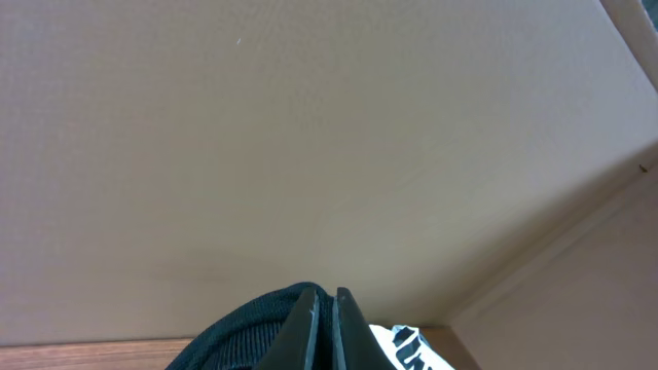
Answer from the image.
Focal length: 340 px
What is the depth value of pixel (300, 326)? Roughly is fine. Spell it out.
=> Seventy millimetres
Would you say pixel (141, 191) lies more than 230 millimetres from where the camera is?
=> Yes
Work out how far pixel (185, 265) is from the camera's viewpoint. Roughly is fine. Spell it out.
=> Four hundred seventy-four millimetres
